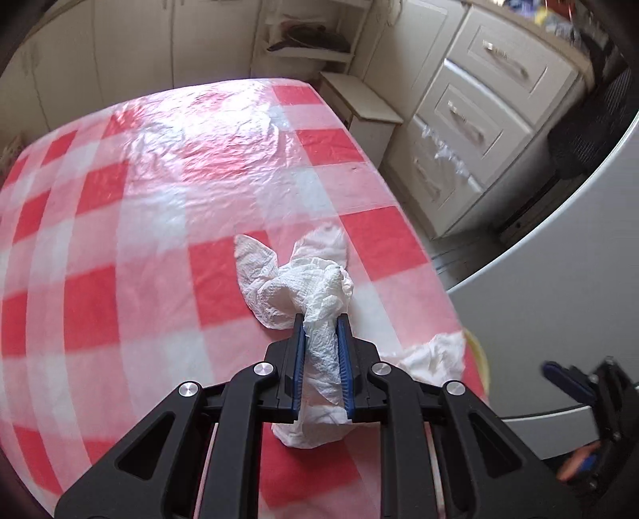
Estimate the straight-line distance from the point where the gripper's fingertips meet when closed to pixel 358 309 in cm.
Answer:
3.5

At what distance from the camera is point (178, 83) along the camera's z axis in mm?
766

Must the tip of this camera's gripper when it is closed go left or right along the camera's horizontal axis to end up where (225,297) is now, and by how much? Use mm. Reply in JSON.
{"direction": "left", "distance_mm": 55}

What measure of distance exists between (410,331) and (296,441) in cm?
10.0

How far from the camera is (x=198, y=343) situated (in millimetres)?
122

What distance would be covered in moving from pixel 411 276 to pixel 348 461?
13.5 cm

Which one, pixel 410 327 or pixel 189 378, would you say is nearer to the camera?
pixel 189 378

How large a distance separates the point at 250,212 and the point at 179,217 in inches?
2.07

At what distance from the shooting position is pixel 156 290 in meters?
0.129

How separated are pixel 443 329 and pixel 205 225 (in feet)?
0.609

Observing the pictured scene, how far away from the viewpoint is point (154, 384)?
0.338 feet

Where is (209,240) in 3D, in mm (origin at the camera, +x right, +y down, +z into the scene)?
(-72, -13, 154)

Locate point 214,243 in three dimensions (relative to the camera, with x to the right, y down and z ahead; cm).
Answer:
(-6.8, -1.1, 15.3)

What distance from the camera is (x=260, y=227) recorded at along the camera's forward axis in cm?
16.7

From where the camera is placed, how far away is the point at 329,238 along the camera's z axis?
17.3 cm

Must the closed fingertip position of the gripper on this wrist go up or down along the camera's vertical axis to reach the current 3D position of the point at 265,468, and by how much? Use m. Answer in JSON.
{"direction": "down", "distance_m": 0.078}

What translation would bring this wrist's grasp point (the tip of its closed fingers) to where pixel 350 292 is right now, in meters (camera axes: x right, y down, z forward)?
(0.019, -0.016, 0.011)

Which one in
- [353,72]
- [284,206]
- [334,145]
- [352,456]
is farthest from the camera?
[353,72]

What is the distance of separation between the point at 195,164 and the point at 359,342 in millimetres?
187

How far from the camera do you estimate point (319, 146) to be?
22.4 cm

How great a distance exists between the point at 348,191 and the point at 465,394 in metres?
0.174

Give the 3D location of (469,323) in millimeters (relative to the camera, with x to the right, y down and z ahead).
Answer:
(363, 152, 496)

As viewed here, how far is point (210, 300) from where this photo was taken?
0.136 meters

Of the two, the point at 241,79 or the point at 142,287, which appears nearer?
the point at 142,287

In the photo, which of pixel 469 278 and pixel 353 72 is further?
pixel 353 72

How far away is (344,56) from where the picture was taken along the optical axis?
29.87 inches

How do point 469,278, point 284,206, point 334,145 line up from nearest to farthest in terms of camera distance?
1. point 284,206
2. point 334,145
3. point 469,278
